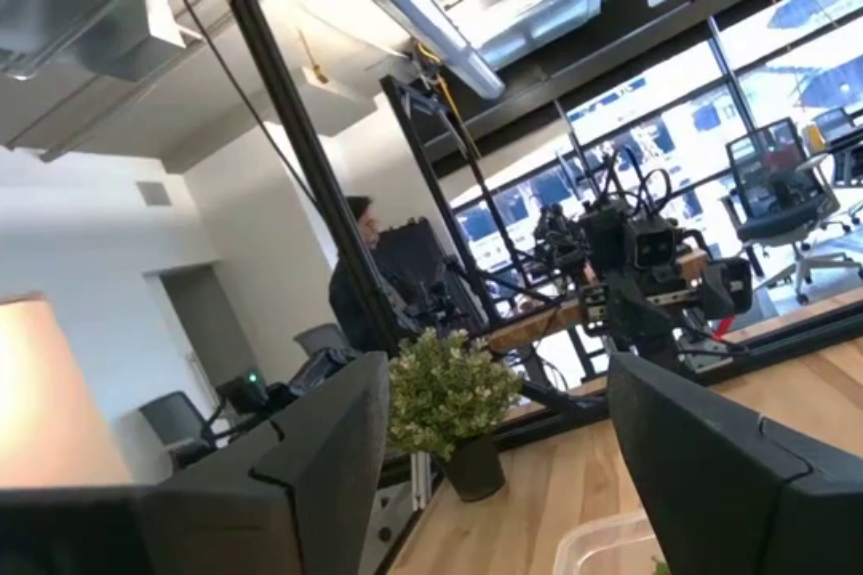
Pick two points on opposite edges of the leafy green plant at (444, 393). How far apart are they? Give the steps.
Physical size ≈ 15.8 cm
Edge pixels: (410, 451), (475, 341)
Size in pixels = √((475 - 410)² + (451 - 341)²) = 128 px
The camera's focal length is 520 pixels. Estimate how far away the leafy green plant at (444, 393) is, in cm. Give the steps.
Distance from the camera = focal length · physical size / size in pixels = 520 · 15.8 / 128 = 64.2 cm
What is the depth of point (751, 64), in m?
4.024
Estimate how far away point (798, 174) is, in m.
3.504
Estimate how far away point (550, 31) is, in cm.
400.2
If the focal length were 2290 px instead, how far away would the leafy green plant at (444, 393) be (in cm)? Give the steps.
Distance from the camera = focal length · physical size / size in pixels = 2290 · 15.8 / 128 = 282.7 cm
